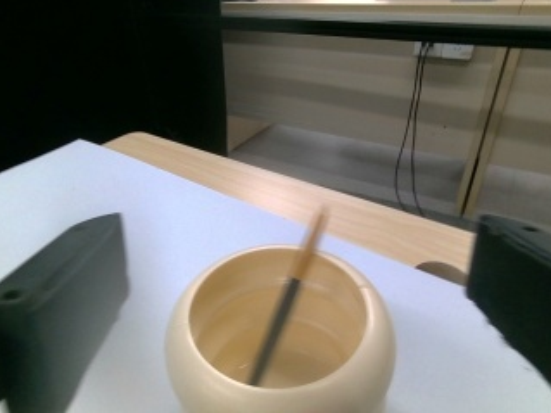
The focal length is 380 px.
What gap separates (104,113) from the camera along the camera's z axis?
134.5 cm

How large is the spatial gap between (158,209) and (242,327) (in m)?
0.234

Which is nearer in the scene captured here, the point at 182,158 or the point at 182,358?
the point at 182,358

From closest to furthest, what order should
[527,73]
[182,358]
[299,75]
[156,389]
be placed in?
1. [182,358]
2. [156,389]
3. [527,73]
4. [299,75]

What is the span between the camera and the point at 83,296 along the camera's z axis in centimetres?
6.9

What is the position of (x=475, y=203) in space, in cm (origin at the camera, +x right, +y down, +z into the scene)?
(78.8, -1.4, 150.3)

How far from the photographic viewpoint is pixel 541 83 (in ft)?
3.789

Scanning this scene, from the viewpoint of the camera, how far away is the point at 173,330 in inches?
6.41

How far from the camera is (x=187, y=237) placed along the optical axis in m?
0.369

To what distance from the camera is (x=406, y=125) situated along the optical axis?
1.423m

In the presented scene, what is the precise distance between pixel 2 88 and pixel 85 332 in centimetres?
125.7

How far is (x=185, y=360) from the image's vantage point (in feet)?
0.500

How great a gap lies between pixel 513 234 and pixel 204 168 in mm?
477

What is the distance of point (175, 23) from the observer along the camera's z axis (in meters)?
1.271

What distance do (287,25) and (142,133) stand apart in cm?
63.9

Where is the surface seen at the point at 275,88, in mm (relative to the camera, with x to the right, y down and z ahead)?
(-2, -522, 1663)

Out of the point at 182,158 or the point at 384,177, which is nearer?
the point at 182,158
